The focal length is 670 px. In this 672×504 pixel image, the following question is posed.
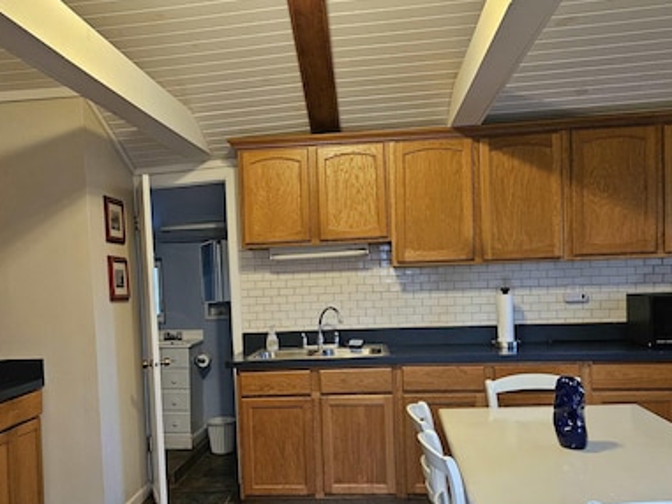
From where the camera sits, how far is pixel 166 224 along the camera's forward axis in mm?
5929

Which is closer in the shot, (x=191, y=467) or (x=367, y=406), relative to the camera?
(x=367, y=406)

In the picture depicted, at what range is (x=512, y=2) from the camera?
7.70 ft

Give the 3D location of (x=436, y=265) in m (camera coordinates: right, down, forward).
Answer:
(0.62, 0.09, 4.23)

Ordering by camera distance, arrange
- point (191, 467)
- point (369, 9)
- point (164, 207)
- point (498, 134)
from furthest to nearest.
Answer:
1. point (164, 207)
2. point (191, 467)
3. point (498, 134)
4. point (369, 9)

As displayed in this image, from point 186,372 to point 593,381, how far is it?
9.70ft

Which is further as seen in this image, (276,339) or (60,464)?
(276,339)

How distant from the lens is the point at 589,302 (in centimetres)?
438

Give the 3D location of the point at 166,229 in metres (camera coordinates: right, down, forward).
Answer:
(-1.47, -0.19, 5.76)

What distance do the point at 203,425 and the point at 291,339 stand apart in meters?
1.62

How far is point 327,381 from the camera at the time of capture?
3854 mm

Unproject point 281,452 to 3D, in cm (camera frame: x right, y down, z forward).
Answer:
(-32, 117, 385)

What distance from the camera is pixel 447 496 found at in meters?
2.02

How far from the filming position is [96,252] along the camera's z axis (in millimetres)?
3704

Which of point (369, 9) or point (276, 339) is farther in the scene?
point (276, 339)

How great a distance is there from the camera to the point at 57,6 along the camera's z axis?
2.41 metres

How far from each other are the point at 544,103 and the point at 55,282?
2991 mm

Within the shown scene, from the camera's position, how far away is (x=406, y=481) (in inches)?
149

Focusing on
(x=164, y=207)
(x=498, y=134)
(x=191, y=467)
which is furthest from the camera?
(x=164, y=207)

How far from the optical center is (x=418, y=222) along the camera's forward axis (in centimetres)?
415

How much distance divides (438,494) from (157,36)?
2.56 metres

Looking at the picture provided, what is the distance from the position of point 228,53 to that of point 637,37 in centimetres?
207

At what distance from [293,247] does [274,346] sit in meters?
0.65
